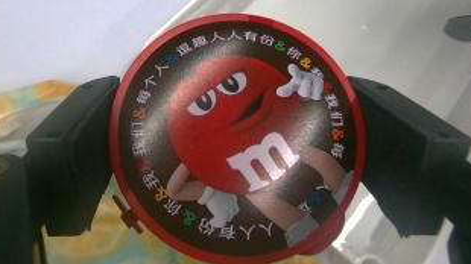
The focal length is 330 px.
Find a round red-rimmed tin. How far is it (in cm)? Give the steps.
Position in the image: (237, 128)
Endpoints: (110, 139), (363, 139)
Span in pixels = 363 - 110 = 253 px
Physical span: about 6.7 cm
Depth = focal length * physical span / span in pixels = 330 * 6.7 / 253 = 8.7 cm
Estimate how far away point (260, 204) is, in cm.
8.3
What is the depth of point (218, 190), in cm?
8.4
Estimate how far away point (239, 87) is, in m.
0.089
